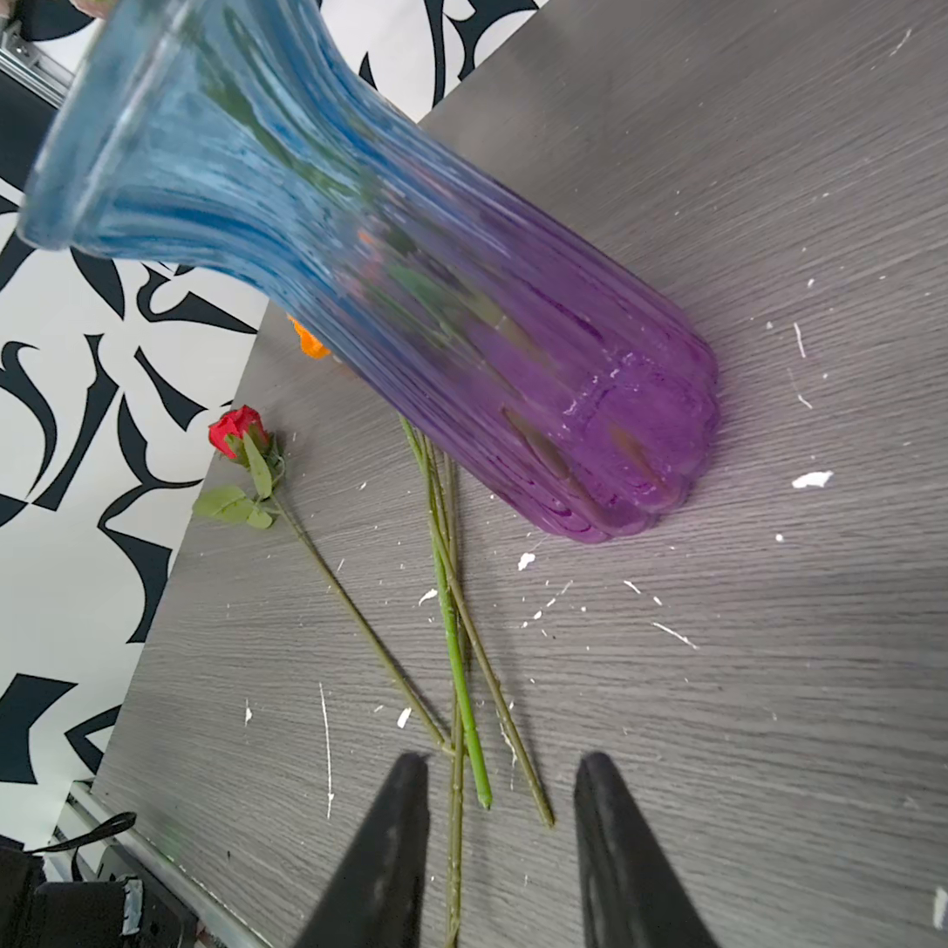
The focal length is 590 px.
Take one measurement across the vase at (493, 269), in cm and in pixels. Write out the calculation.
Real size ≈ 20.2 cm
Endpoints: (93, 46), (715, 392)
Size in pixels = √((715 − 93)² + (392 − 46)²) = 712 px
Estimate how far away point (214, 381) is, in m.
0.851
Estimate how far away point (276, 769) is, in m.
0.383
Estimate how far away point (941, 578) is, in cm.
17.1
